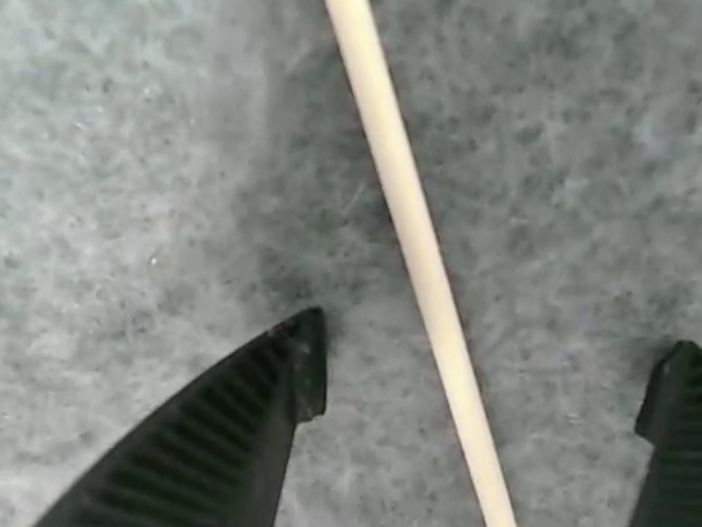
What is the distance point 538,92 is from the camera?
3.94 inches

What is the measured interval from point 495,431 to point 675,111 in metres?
0.063

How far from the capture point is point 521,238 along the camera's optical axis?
10.9 cm

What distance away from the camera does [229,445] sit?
9.6cm

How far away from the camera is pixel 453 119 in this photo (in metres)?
0.103

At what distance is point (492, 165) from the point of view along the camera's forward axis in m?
0.105

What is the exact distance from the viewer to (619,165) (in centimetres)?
10.3

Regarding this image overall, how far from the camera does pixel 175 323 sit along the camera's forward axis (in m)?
0.121

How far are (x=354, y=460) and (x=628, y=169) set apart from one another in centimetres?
7.1

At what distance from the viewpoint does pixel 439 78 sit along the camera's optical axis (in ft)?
0.331

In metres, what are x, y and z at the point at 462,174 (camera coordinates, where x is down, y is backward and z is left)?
(-0.014, -0.106, -0.017)

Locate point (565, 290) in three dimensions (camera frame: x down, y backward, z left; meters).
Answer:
(0.004, -0.113, -0.036)

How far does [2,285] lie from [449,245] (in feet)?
0.254

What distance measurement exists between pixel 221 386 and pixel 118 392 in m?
0.035

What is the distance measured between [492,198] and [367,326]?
0.031 m

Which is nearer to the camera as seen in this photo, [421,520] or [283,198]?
[283,198]

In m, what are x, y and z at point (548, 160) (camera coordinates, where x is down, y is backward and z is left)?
(-0.016, -0.104, -0.031)

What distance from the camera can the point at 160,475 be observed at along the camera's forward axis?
0.090 meters

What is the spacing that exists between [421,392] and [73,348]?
6.2 cm

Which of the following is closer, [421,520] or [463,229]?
[463,229]
